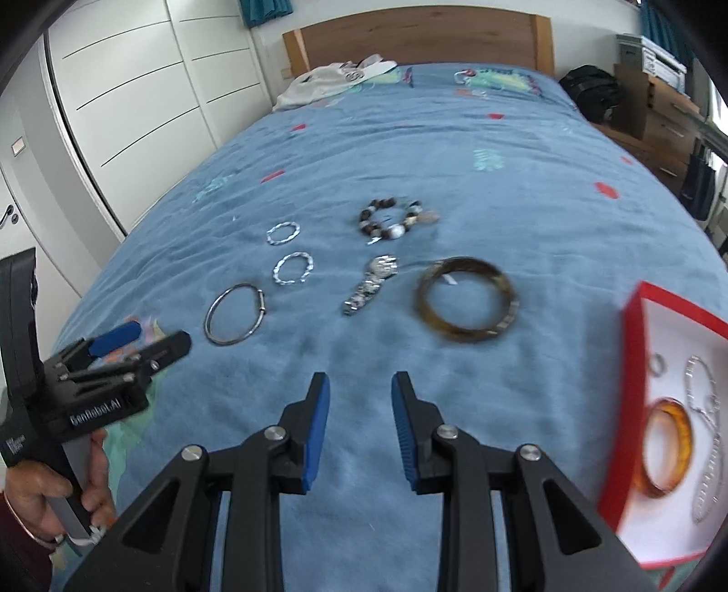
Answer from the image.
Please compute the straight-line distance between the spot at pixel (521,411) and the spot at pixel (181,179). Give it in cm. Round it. Roughly 145 centimetres.
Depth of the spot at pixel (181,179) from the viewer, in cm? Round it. It's 102 centimetres away.
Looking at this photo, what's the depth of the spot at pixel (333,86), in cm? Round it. 98 centimetres from the camera.
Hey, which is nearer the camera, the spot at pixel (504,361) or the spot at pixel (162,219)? Should be the spot at pixel (504,361).
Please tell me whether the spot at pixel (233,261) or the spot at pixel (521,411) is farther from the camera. The spot at pixel (233,261), it's more distant.
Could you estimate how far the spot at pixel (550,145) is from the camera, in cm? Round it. The camera is 38 centimetres from the spot at pixel (550,145).
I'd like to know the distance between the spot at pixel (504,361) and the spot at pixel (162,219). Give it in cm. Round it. approx 67 centimetres
